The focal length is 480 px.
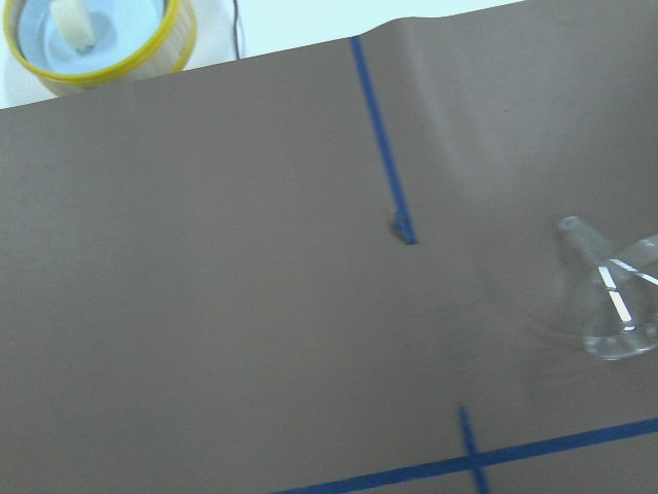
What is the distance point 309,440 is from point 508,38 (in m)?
0.40

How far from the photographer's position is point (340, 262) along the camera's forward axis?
408 mm

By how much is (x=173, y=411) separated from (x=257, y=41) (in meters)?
0.39

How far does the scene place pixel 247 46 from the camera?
0.53m

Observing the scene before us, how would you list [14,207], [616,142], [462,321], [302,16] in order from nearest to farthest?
[462,321] < [616,142] < [14,207] < [302,16]

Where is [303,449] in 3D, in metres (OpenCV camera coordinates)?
(-0.020, 0.155, 0.371)

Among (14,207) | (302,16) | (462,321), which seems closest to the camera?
(462,321)

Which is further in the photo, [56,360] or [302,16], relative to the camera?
[302,16]

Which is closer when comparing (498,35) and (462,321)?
(462,321)

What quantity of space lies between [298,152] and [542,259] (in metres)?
0.23

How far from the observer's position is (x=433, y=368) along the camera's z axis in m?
0.38

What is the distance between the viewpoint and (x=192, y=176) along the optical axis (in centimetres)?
44.1

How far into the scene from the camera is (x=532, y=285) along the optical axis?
0.39 meters

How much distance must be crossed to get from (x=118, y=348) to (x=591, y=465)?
15.10 inches

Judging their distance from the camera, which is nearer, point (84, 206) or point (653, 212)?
point (653, 212)

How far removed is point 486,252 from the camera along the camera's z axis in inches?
15.76

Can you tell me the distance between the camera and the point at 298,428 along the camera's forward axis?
0.38m

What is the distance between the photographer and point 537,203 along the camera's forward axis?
40.8cm

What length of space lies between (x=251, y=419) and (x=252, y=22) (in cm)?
42.1

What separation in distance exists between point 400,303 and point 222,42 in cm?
35.6

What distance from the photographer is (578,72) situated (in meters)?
0.44

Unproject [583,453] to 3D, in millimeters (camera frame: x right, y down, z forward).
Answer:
(190, 152, 354)

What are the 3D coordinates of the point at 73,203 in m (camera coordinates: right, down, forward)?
(-0.237, -0.042, 0.443)
